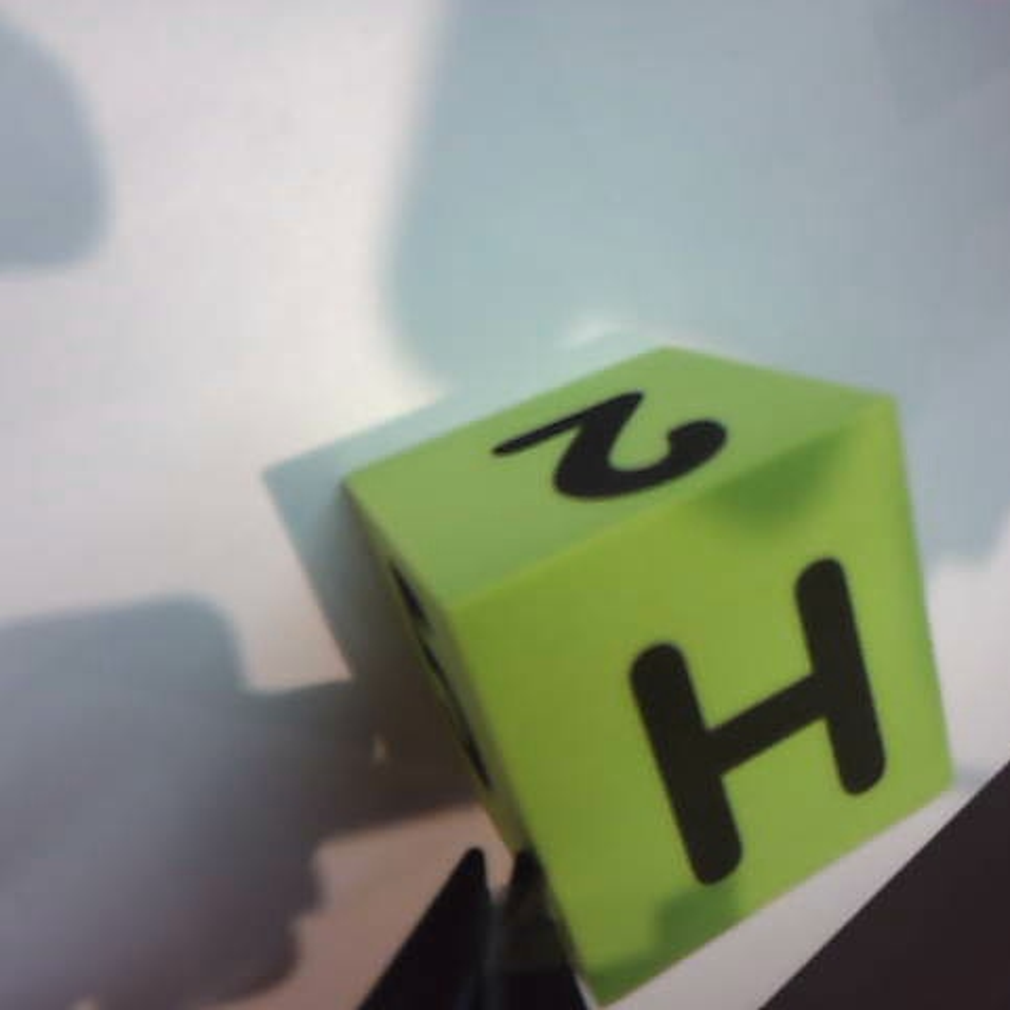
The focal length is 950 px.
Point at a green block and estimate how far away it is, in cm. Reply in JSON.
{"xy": [651, 562], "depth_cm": 8.7}
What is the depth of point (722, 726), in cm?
9.5
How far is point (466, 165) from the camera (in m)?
0.123
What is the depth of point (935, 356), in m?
0.162
